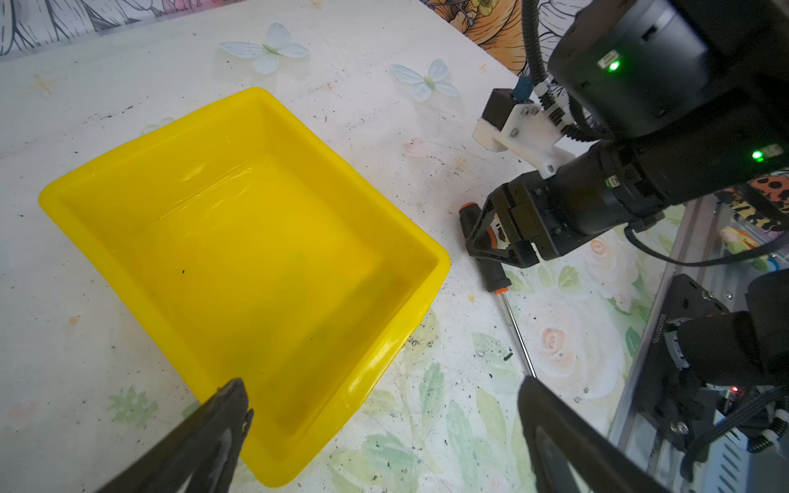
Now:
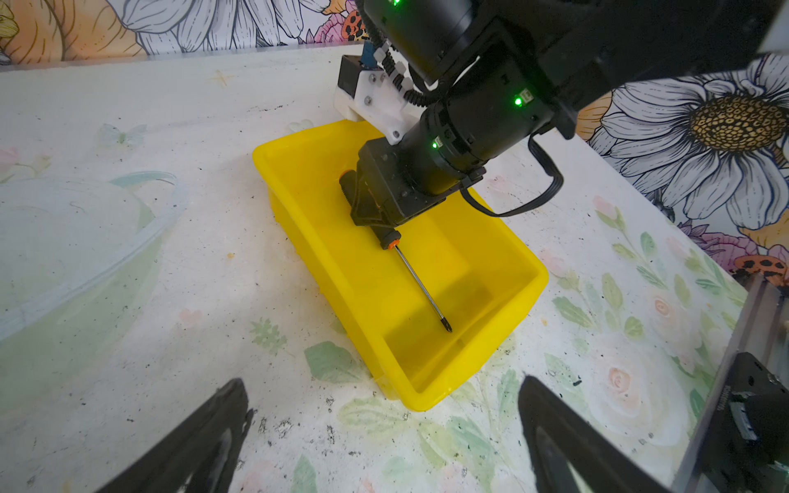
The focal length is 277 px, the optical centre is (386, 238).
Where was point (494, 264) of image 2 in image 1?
[400, 254]
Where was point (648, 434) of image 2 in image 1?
[583, 390]
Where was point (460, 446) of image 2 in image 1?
[379, 467]
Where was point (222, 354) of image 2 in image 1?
[72, 448]
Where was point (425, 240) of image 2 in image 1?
[327, 237]
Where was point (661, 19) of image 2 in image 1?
moved
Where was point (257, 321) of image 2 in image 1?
[117, 393]
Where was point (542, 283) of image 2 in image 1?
[445, 267]
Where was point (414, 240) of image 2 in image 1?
[314, 239]
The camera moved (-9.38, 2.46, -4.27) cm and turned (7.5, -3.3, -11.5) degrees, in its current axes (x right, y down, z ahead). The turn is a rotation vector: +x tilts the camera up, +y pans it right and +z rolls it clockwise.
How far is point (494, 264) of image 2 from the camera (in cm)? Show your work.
Match in image 1: (400, 254)
Lens distortion: small
Corrected for the turn = (400, 254) rotated by (-7.5, 3.3, 11.5) degrees = (409, 295)
Shift in x = 409 − 494 = -85 px
Pixels from centre = 409 − 386 = 23 px
Depth = (focal length × move right − pixels from centre × move ahead) / shift = (277 × (-9.38) − 23 × (-4.27)) / (-85) = (-2598.26 − (-98.21)) / (-85) = -2500.05 / (-85) = 29.4 cm
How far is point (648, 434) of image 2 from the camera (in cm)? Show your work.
Match in image 1: (583, 390)
Lens distortion: small, but non-square pixels can throw off triangulation
Estimated depth ≈ 28.6 cm
